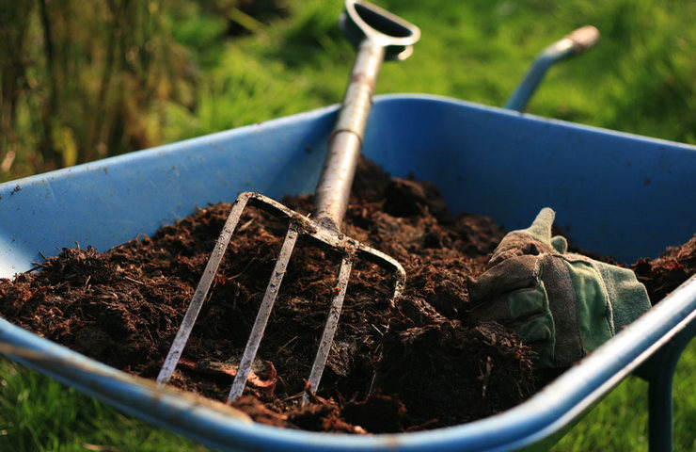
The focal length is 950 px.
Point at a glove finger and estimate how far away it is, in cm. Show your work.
Location: (513, 307)
Edges: (469, 316), (546, 299)
Apparent size = sqrt((546 - 469)^2 + (316 - 299)^2) = 79 px
Actual size ≈ 9.6 cm
Depth = focal length * actual size / apparent size = 950 * 9.6 / 79 = 115.4 cm
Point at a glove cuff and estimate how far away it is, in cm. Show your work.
Location: (624, 294)
Edges: (603, 262), (635, 318)
Apparent size = sqrt((635 - 603)^2 + (318 - 262)^2) = 64 px
Actual size ≈ 8.4 cm
Depth = focal length * actual size / apparent size = 950 * 8.4 / 64 = 124.7 cm
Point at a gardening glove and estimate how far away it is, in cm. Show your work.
Location: (554, 294)
Edges: (484, 273), (635, 318)
Apparent size = sqrt((635 - 484)^2 + (318 - 273)^2) = 158 px
Actual size ≈ 19.5 cm
Depth = focal length * actual size / apparent size = 950 * 19.5 / 158 = 117.2 cm
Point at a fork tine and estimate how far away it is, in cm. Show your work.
Location: (202, 291)
Edges: (161, 383), (244, 193)
Apparent size = sqrt((244 - 161)^2 + (383 - 193)^2) = 207 px
Actual size ≈ 24.8 cm
Depth = focal length * actual size / apparent size = 950 * 24.8 / 207 = 113.8 cm
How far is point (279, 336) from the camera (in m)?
1.22
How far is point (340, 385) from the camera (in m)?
1.16
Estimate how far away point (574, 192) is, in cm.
161.9
